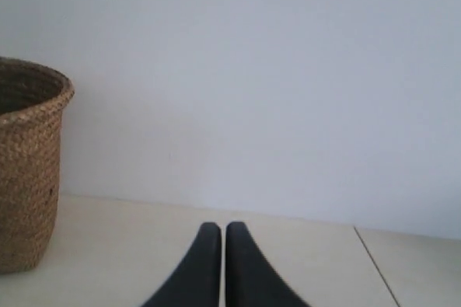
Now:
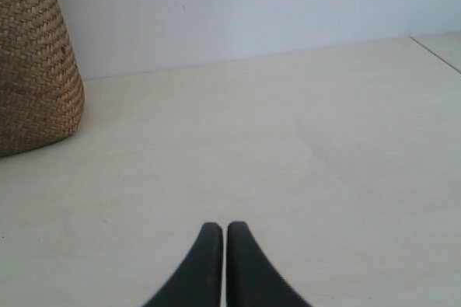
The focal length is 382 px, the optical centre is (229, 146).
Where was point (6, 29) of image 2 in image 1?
[7, 180]
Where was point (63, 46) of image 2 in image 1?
[52, 187]
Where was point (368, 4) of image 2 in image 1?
[326, 192]
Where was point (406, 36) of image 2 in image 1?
[352, 223]
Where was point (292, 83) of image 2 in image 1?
hidden
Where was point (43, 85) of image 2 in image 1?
[22, 226]
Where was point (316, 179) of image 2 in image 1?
out of view
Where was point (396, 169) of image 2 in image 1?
out of view
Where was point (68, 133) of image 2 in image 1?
[29, 267]
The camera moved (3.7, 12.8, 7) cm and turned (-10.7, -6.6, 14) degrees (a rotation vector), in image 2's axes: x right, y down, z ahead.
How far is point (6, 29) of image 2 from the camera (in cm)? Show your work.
In image 1: (7, 180)
Lens distortion: small
Corrected for the turn = (7, 180) rotated by (10.7, 6.6, -14) degrees = (69, 153)
Disparity in y = 153 - 29 = 124 px
Pixels from centre = 153 - 146 = 7 px
Depth = (focal length * move down - pixels from centre * move ahead) / disparity = (382 * 12.8 - 7 * 7) / 124 = (4889.6 - 49) / 124 = 4840.6 / 124 = 39.0 cm
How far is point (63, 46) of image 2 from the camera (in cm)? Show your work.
In image 1: (52, 187)
Lens distortion: small
Corrected for the turn = (52, 187) rotated by (10.7, 6.6, -14) degrees = (110, 150)
Disparity in y = 150 - 46 = 104 px
Pixels from centre = 150 - 146 = 4 px
Depth = (focal length * move down - pixels from centre * move ahead) / disparity = (382 * 12.8 - 4 * 7) / 104 = (4889.6 - 28) / 104 = 4861.6 / 104 = 46.7 cm
